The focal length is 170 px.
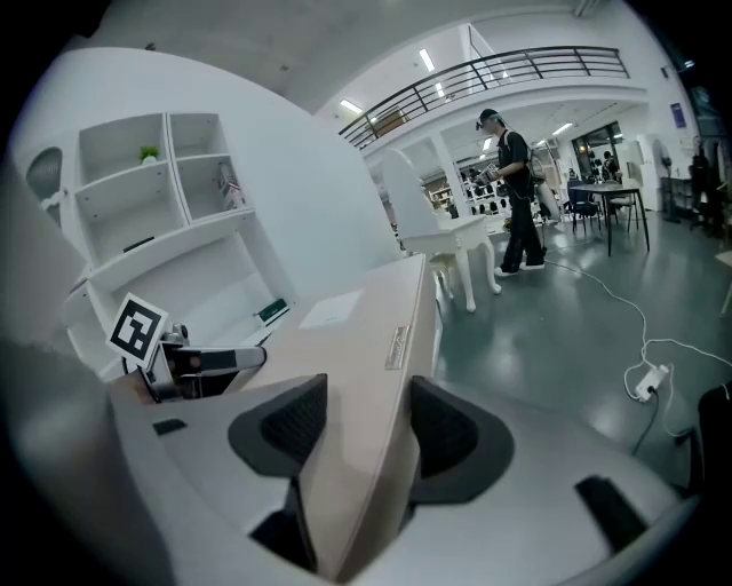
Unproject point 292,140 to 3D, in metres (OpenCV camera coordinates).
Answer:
(-0.574, -1.116, 0.954)

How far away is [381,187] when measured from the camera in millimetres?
3941

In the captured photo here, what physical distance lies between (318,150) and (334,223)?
71.1cm

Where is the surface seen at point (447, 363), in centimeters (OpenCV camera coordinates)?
(51.9, 47.7, 105.8)

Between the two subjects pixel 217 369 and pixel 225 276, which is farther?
pixel 225 276

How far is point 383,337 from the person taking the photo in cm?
13.4

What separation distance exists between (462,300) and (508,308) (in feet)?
1.508

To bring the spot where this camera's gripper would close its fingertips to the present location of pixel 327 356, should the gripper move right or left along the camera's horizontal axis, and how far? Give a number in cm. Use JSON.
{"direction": "left", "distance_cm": 3.0}

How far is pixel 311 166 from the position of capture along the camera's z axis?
108.9cm

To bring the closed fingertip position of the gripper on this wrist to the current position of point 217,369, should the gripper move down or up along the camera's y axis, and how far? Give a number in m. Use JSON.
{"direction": "down", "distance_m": 0.030}

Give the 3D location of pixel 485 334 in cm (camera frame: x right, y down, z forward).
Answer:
(84.5, 31.1, 111.6)

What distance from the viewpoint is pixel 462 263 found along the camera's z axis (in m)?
1.294

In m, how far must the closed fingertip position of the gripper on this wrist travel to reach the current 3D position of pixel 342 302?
0.114

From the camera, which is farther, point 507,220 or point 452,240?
point 507,220

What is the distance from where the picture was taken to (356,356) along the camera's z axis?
129 millimetres

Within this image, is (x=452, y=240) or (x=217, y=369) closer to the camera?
(x=217, y=369)

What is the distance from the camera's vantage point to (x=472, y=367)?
932 mm

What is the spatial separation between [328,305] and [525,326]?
4.643ft

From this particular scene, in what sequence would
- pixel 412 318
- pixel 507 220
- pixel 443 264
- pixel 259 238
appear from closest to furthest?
1. pixel 412 318
2. pixel 259 238
3. pixel 443 264
4. pixel 507 220

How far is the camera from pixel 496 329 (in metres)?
1.109

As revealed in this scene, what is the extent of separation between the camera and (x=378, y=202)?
83.02 inches

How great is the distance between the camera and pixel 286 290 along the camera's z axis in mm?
816

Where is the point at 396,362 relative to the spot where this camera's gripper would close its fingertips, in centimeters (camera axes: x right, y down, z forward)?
(2.5, -0.4, 0.8)

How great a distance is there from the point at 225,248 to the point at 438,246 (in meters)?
1.569

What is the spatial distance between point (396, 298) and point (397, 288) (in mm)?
17

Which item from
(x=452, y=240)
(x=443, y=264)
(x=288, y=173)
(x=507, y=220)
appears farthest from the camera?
(x=507, y=220)

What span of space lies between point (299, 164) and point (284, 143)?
185mm
